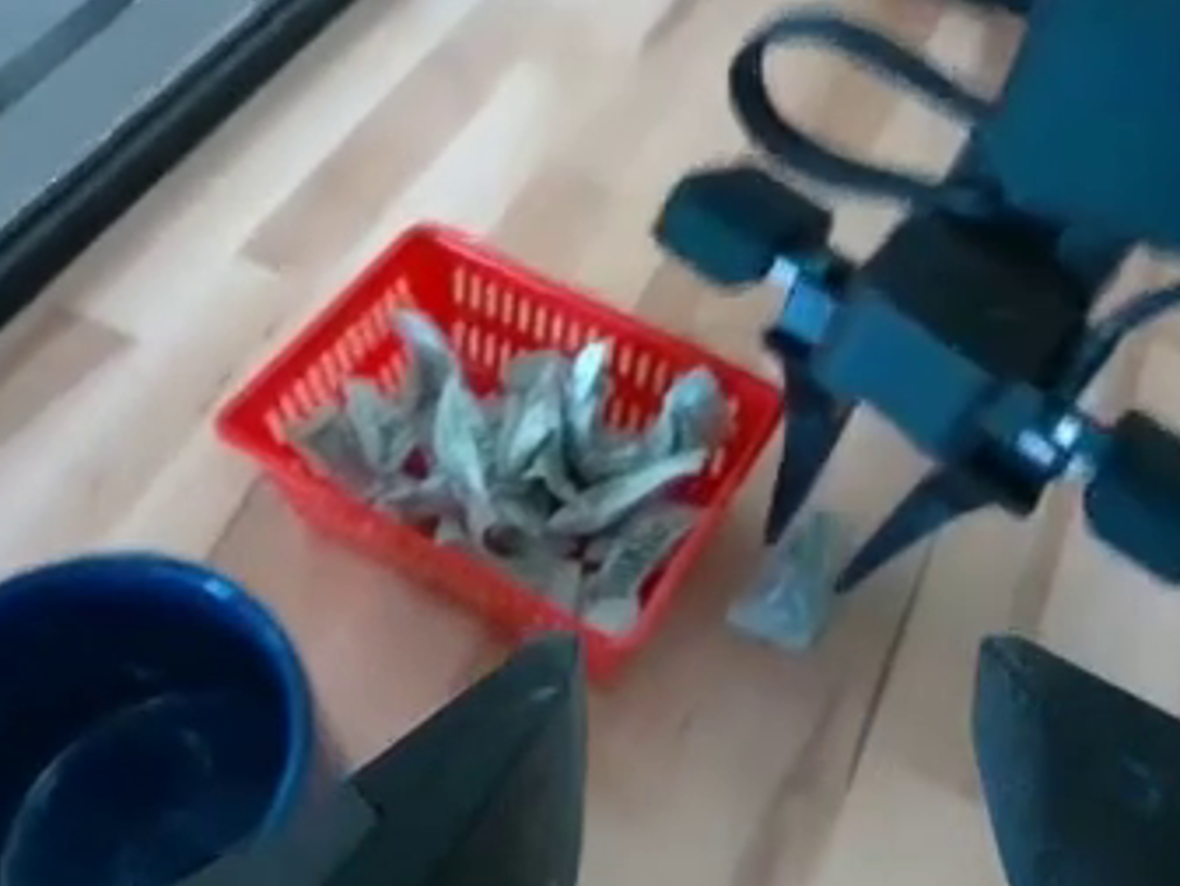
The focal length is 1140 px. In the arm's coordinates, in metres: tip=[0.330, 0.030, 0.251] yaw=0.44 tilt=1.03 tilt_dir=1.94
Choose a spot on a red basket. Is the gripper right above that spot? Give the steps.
Red basket: pixel (505, 313)
Where the gripper would land: below the image
Error right in the image ≈ -0.052 m
Error up in the image ≈ 0.251 m
Image right, in the arm's axes = (cos(yaw), sin(yaw)) = (cos(0.44), sin(0.44)) = (0.905, 0.426)
Image up, in the arm's axes = (-sin(yaw), cos(yaw)) = (-0.426, 0.905)
Move = error right × image right + error up × image up = -0.052 × (0.905, 0.426) + 0.251 × (-0.426, 0.905) = (-0.154, 0.205) m
Target = tip + move = (0.330, 0.030) + (-0.154, 0.205) = (0.176, 0.235) m
Length of the move = √((-0.154)² + 0.205²) = 0.256 m
Lined up (within 0.02 m)? 0.256 ≥ 0.02, so no
